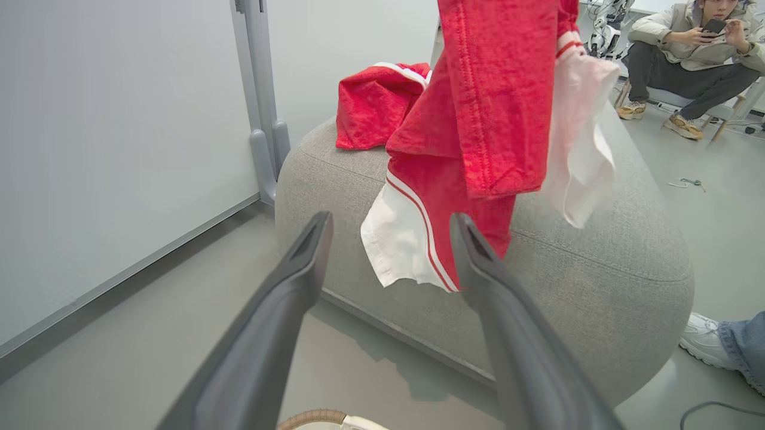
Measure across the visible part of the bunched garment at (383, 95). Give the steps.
Real span ~ 10.5 cm
Edge pixels: (383, 63), (383, 146)
Span in pixels = 146 - 63 = 83 px
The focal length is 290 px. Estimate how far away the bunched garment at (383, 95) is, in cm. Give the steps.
Distance = focal length * real span / span in pixels = 290 * 10.5 / 83 = 36.7 cm
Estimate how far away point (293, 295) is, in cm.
7.1
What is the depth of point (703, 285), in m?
0.786
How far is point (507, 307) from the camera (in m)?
0.070
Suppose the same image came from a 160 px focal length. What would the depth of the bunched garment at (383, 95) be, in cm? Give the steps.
Distance = focal length * real span / span in pixels = 160 * 10.5 / 83 = 20.2 cm
